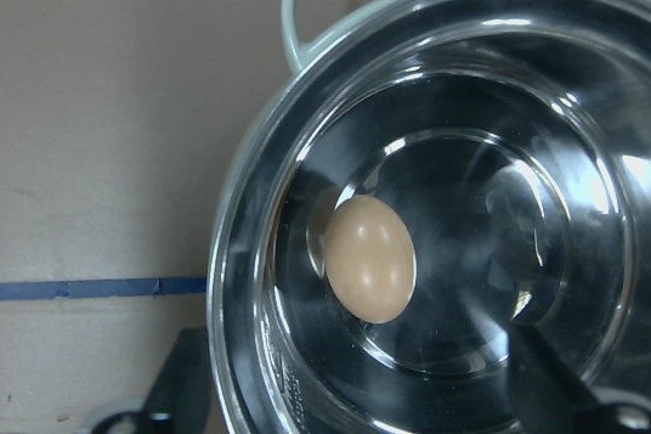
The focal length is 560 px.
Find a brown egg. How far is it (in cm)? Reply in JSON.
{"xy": [368, 248], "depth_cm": 26.8}
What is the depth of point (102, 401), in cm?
32.2
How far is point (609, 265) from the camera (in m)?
0.290
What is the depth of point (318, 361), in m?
0.275
